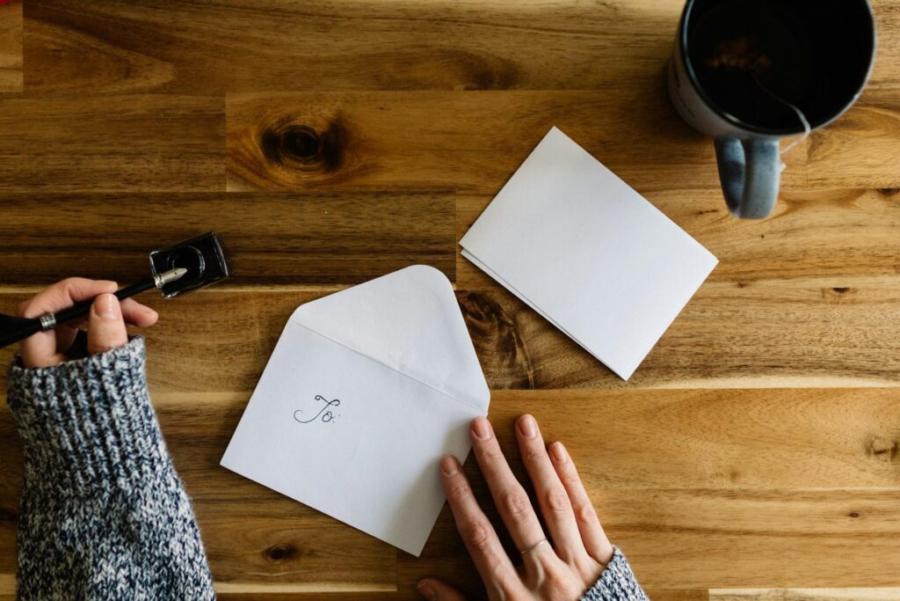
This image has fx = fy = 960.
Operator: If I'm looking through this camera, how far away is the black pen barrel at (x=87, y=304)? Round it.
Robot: 54 centimeters
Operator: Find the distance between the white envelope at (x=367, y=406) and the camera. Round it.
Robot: 58 centimeters
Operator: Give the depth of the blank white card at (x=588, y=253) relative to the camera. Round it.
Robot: 58 centimeters
